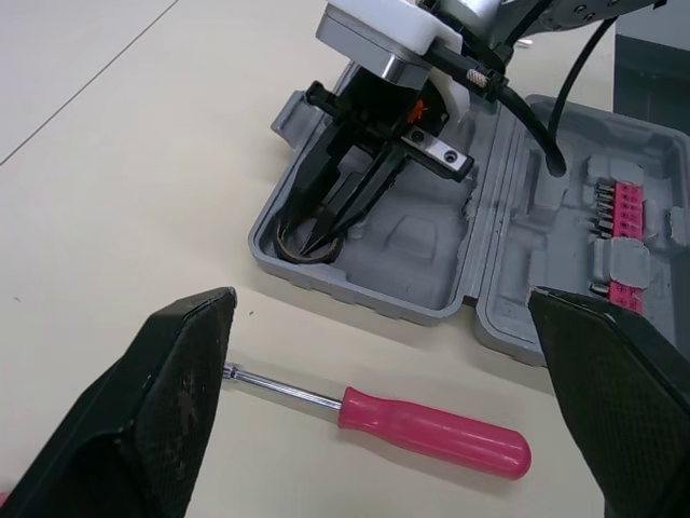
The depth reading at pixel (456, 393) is 21.0 centimeters.
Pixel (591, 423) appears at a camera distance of 7.6 centimeters.
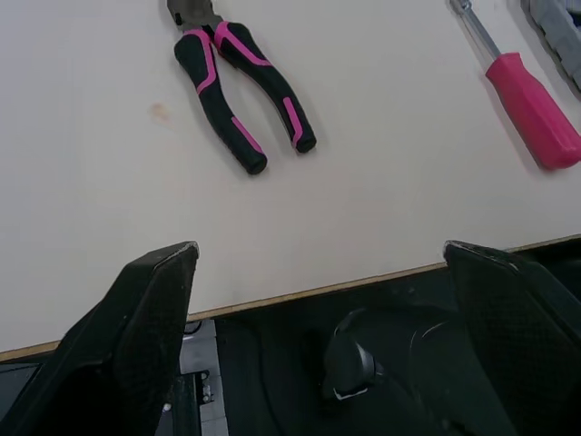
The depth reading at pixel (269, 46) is 23.7 centimeters.
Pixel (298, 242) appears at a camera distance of 19.5 centimeters.
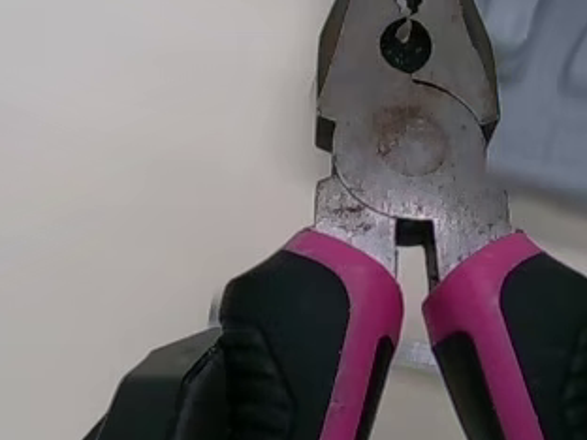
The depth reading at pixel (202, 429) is 6.8 centimeters.
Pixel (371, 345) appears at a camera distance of 8.1 centimeters.
